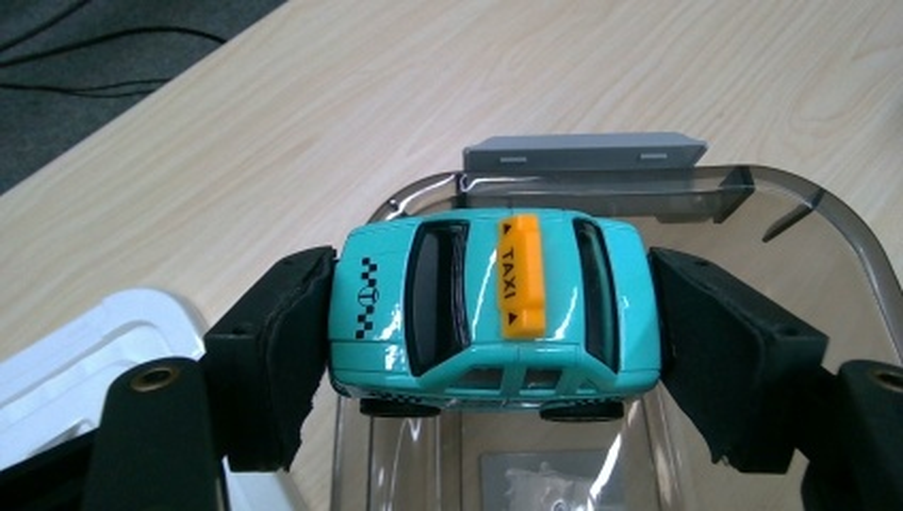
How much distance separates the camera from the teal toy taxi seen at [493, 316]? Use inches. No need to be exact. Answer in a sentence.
Relative to the camera, the teal toy taxi seen at [493, 316] sits at a depth of 3 inches.
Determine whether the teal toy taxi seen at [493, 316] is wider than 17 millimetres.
yes
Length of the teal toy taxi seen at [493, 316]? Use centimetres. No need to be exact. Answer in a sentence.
A ruler laid along the teal toy taxi seen at [493, 316] would read about 6 centimetres.
